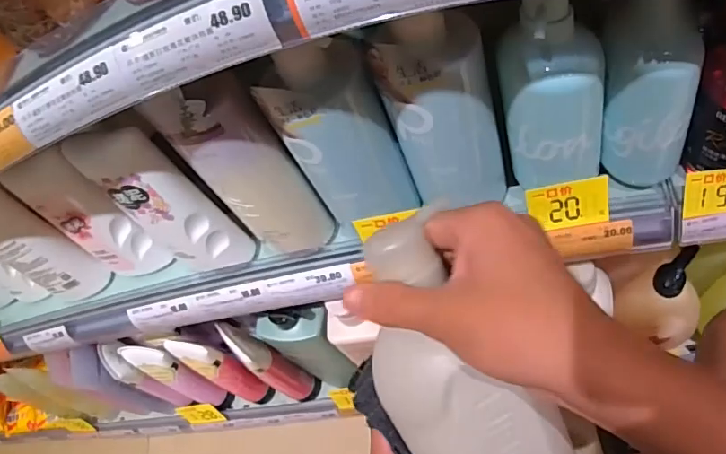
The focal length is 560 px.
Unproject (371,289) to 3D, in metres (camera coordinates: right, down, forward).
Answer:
(0.004, 0.029, 0.254)

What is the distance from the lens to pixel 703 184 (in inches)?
16.03

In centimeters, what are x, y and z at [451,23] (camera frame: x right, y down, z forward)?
(5.4, -13.7, 34.7)

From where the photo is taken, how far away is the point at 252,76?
385 millimetres

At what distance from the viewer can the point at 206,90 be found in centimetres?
35.3

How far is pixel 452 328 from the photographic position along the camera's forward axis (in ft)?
0.722

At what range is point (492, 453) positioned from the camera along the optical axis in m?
0.257

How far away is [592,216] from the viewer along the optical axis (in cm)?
44.8

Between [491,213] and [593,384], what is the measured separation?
0.088 meters

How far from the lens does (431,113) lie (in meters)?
0.376

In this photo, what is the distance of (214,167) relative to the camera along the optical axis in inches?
16.47

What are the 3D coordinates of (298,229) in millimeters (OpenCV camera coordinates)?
(-56, 2, 486)

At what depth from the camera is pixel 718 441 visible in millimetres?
172
